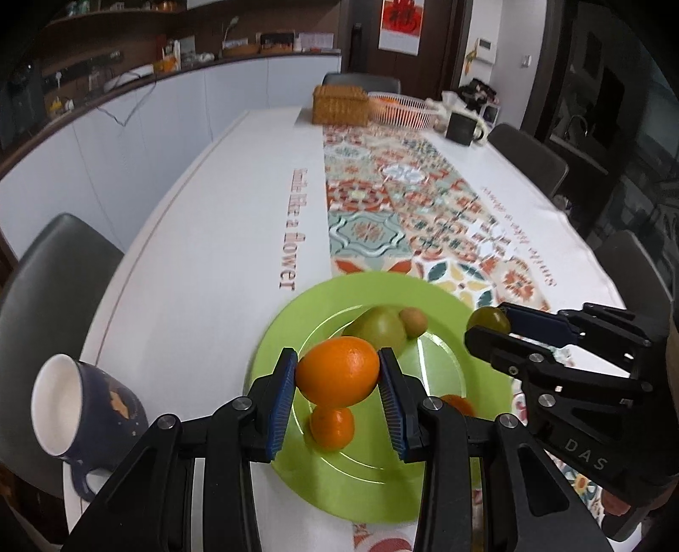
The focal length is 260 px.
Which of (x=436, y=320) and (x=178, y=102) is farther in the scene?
(x=178, y=102)

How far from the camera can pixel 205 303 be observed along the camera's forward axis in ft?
0.805

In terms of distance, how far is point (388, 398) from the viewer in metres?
0.090

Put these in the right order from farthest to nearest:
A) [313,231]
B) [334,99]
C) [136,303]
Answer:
[334,99] > [313,231] > [136,303]

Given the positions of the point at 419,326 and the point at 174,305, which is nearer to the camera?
the point at 419,326

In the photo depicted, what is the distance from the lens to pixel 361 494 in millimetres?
136

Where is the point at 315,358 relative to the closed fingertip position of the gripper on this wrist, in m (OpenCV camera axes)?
(-0.009, -0.006, -0.027)

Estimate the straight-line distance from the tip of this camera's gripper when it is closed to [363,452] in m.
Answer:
0.094

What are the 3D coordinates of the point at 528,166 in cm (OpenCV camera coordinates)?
(58.7, -37.4, 57.4)

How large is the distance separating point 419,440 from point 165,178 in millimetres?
1374

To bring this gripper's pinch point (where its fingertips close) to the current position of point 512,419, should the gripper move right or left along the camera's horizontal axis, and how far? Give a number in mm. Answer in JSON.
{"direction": "right", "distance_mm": 57}

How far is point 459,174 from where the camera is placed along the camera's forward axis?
486 mm

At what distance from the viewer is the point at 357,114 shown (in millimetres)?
607

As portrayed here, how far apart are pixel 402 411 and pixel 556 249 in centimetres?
49.6

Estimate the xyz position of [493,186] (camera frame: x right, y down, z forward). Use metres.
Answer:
(0.352, -0.228, 0.475)

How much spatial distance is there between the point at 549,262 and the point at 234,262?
0.476 meters

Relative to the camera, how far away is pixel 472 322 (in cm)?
13.8

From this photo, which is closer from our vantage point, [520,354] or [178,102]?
[520,354]

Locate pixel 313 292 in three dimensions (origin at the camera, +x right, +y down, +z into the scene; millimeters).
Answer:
(-21, 3, 234)

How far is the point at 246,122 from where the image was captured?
660 mm

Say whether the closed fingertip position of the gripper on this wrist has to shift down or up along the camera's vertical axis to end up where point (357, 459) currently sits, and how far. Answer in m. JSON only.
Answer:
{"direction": "down", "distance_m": 0.089}

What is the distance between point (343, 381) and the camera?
0.098m

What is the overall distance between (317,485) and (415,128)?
855mm

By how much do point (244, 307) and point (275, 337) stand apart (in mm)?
62

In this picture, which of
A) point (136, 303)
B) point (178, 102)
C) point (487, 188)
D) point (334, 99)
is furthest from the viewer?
point (178, 102)

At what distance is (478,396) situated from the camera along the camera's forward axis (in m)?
0.186

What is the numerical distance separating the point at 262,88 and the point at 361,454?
1.863m
